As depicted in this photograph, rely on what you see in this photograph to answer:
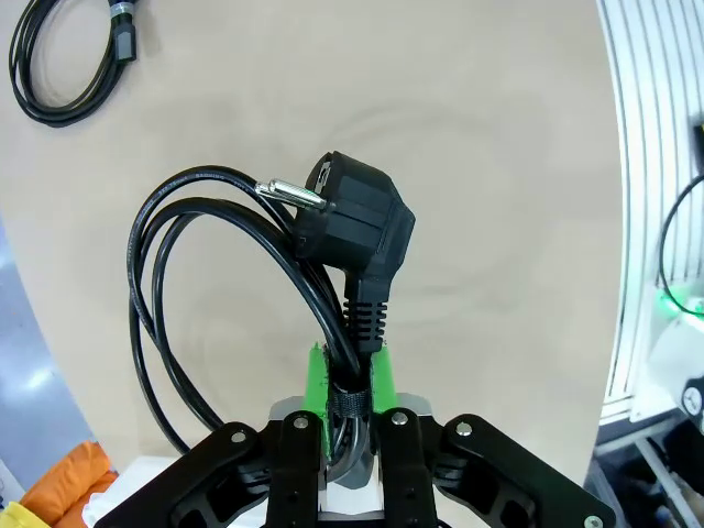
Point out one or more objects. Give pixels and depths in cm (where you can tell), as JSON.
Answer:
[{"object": "chunky black plug", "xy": [354, 226], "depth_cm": 12.1}, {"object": "coiled black cable", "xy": [160, 277]}]

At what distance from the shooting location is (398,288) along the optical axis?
1.018 ft

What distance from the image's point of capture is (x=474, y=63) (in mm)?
248

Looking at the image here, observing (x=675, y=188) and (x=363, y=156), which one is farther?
(x=675, y=188)

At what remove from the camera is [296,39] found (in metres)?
0.25

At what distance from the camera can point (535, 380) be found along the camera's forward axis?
333 mm

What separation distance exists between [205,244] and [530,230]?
0.848 ft

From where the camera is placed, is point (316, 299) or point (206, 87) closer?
point (316, 299)

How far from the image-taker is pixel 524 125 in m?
0.26

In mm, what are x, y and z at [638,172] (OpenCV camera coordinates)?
(361, -125, 395)

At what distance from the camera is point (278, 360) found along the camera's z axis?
34.2 centimetres

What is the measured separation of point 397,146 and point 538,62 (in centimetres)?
12.7

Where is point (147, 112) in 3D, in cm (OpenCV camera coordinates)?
(-16.1, -12.8, 27.4)

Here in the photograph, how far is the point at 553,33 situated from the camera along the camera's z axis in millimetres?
232

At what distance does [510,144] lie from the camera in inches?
10.47

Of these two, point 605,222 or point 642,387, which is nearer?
point 605,222

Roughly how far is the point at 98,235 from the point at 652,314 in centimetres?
68.6

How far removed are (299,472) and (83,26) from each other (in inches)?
15.03
